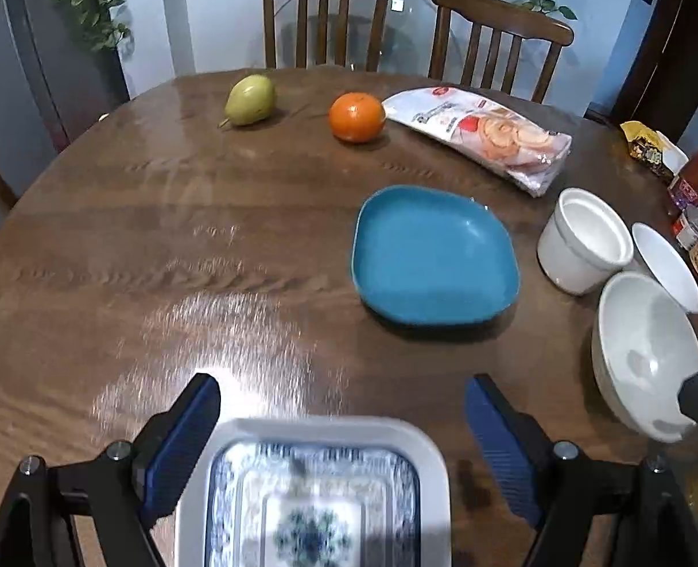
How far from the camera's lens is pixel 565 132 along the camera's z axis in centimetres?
46.4

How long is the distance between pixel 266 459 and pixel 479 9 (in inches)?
42.59

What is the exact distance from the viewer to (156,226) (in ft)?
0.93

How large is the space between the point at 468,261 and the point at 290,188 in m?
0.17

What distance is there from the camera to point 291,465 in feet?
0.61

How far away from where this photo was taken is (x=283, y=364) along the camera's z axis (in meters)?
0.22

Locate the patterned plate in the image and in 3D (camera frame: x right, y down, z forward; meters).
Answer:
(314,535), at (-0.019, 0.140, 0.159)

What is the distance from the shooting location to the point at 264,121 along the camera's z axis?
38.5 cm

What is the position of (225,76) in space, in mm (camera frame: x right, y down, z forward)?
(-197, -332, 467)

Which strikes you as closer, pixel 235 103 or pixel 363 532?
pixel 363 532

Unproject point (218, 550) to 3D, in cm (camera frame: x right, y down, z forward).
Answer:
(-7.3, 15.0, 14.6)

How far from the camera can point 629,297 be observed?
0.740ft

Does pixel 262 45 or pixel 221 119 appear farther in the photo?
pixel 262 45

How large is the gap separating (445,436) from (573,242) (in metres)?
0.18

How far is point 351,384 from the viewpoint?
0.725 ft

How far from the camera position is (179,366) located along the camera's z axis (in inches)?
8.50

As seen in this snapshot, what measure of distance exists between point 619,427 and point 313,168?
370 millimetres

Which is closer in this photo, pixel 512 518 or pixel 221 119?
pixel 512 518
